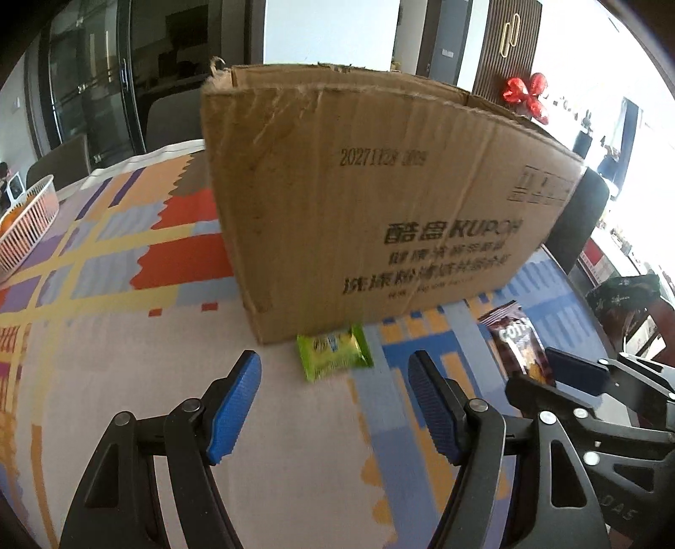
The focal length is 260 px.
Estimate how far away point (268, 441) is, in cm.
12.8
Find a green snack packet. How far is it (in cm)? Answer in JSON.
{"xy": [334, 351], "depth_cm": 15.6}
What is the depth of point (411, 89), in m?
0.174
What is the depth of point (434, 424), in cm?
8.0
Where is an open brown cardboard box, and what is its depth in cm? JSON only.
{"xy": [380, 203], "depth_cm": 9.5}
